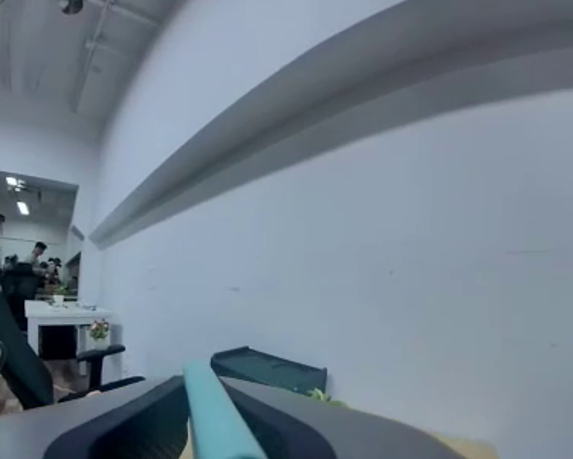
checking depth order, the spot at x=167, y=214 or the spot at x=398, y=135 nearer the camera?
The spot at x=398, y=135 is closer to the camera.
What's nearer the camera in this picture, the spot at x=54, y=314 or the spot at x=35, y=149?
The spot at x=54, y=314 is closer.
is the spot at x=346, y=127 behind the spot at x=310, y=57 depth-wise
Answer yes or no.
yes
How far is the spot at x=365, y=150 from me, looking through this camera?
Looks like 56 cm.
The spot at x=167, y=214 is how far from the spot at x=398, y=135?
About 102 cm, straight-line.
